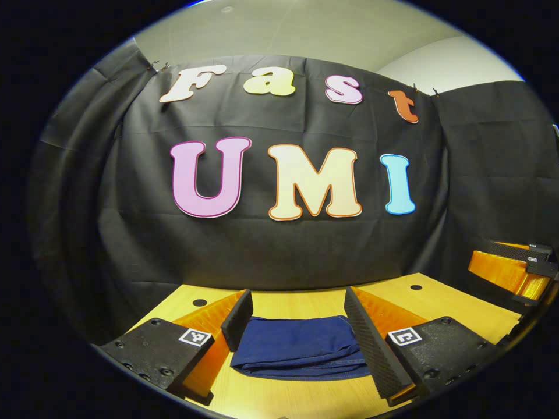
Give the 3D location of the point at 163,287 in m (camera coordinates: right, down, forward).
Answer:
(-0.509, 0.371, 0.619)

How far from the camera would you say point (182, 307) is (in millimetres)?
507

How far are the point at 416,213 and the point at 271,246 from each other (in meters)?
0.66

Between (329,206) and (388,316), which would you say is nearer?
(388,316)

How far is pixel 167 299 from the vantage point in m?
0.54

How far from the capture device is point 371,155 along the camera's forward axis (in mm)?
649

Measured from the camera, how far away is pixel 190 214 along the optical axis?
0.61m

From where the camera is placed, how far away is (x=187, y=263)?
2.050 ft

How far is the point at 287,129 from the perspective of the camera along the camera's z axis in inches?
24.41

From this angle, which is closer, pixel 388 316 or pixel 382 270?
pixel 388 316

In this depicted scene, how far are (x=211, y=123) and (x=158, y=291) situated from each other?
0.81 metres

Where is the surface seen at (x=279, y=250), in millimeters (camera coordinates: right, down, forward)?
(-1, 163, 638)

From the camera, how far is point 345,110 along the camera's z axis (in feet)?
2.05

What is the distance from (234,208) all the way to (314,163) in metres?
0.33

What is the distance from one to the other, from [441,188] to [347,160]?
0.58 metres

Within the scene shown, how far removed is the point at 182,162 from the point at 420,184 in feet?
3.29

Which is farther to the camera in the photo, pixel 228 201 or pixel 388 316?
pixel 228 201

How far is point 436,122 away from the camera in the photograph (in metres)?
0.67

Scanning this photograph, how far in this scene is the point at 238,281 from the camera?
2.113 ft

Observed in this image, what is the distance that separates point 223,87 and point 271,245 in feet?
2.45

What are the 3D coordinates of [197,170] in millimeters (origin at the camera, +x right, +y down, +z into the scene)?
(-297, -156, 608)
